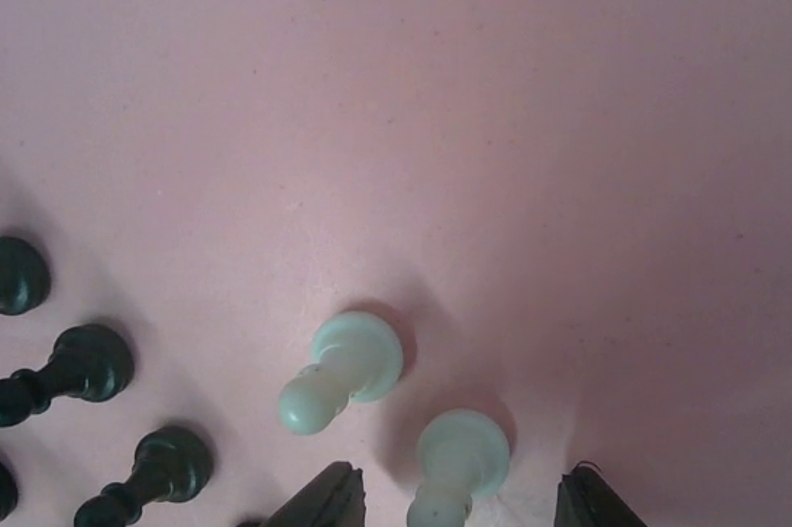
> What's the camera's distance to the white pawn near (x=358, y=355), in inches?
About 3.6 inches
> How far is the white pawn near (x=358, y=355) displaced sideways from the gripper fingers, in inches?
Left by 0.7 inches
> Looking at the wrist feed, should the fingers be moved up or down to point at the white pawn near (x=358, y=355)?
Up
